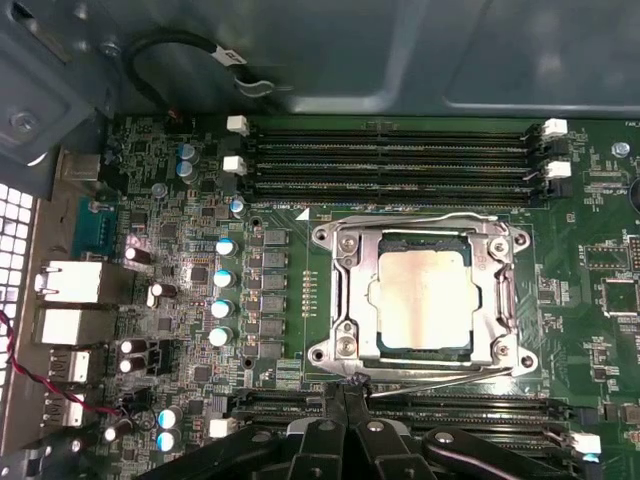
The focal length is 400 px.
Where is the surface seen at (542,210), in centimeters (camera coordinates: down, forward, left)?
(-1.7, 19.1, -10.9)

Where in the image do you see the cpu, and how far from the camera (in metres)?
[420, 298], 0.177 metres

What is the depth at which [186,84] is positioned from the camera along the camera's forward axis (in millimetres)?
182

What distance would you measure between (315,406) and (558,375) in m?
0.111

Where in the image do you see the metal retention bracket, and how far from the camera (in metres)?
[505, 290], 0.179 metres

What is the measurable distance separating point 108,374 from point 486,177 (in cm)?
20.3

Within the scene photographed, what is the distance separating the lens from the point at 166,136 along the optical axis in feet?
0.674

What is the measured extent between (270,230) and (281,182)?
2.6cm

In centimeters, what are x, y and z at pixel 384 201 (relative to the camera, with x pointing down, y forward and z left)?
(-2.1, 19.3, -3.2)

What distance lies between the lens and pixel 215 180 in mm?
200

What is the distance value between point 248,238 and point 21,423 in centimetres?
11.8

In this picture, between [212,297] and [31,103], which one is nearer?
[31,103]

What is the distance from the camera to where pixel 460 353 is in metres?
0.176

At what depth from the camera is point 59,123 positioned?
147 millimetres

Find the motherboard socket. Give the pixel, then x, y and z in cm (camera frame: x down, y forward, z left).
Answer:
[341,300], at (2.5, 18.2, -1.0)

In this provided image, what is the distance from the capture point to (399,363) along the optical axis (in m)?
0.179

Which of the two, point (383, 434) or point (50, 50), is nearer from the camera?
point (383, 434)

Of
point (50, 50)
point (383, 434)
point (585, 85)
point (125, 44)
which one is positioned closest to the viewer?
point (383, 434)

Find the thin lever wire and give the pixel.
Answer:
[440, 384]

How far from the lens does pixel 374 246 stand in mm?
183

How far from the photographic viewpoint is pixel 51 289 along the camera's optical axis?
0.531 ft
